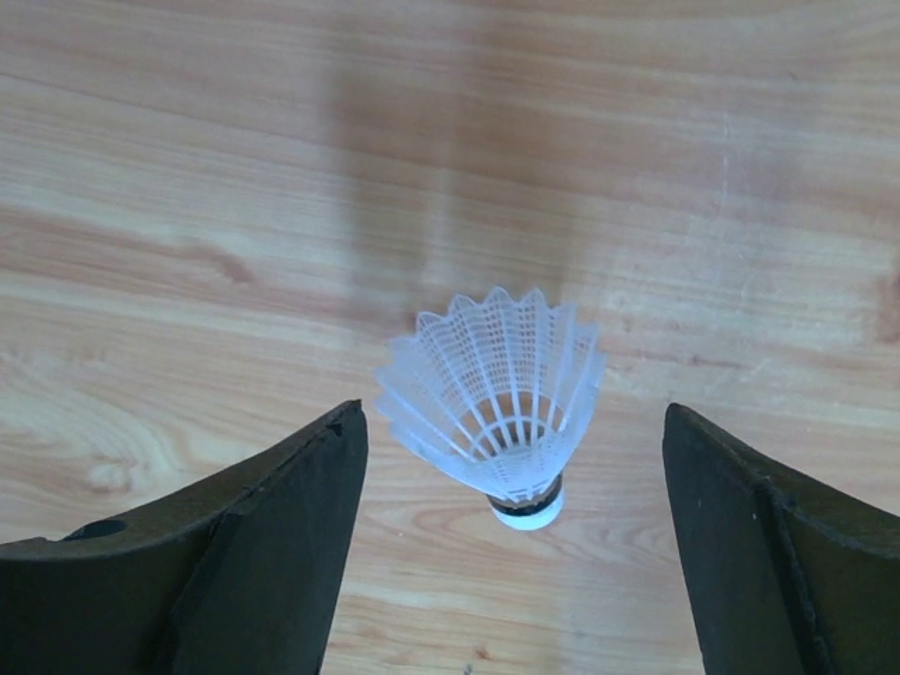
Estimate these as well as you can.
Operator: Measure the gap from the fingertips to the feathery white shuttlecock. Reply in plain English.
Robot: About 0.9 inches straight-line.
